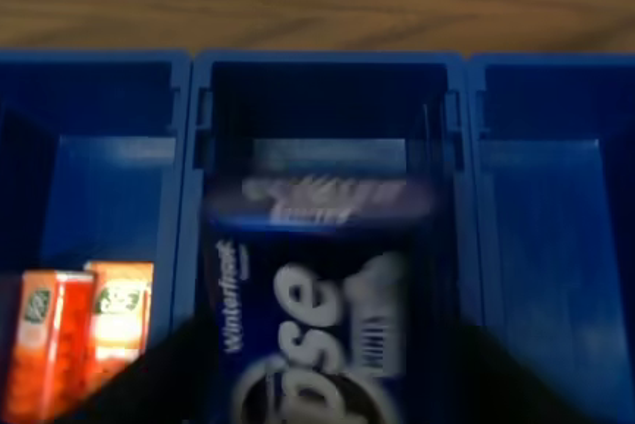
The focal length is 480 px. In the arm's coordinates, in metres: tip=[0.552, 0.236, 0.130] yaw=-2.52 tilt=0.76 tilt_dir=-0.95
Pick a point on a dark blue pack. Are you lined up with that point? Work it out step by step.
Dark blue pack: at (323, 329)
Going straight down, the gripper lands at: (334, 319)
Error right in the picture ≈ -0.001 m
Error up in the picture ≈ 0.000 m
Picture right, in the arm's axes = (cos(yaw), sin(yaw)) = (cos(-2.52), sin(-2.52)) = (-0.813, -0.582)
Picture up, in the arm's axes = (-sin(yaw), cos(yaw)) = (0.582, -0.813)
Move = error right × picture right + error up × picture up = -0.001 × (-0.813, -0.582) + 0.000 × (0.582, -0.813) = (0.001, 0.001) m
Goal = tip + move = (0.552, 0.236) + (0.001, 0.001) = (0.553, 0.237) m
Length of the move = √(0.001² + 0.001²) = 0.001 m
Lined up (within 0.02 m)? 0.001 < 0.02, so yes
